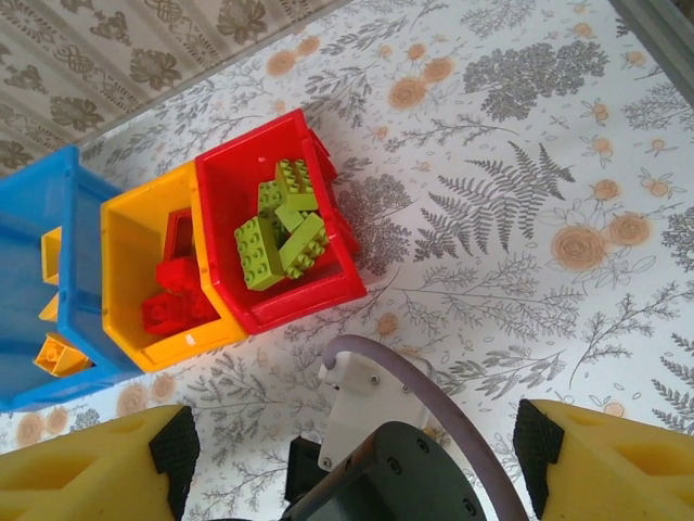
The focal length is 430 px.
Prompt: Tell me how far the end effector's fingertips are from the red bin at pixel 316,305. Answer in cm. Round it.
Response: 29 centimetres

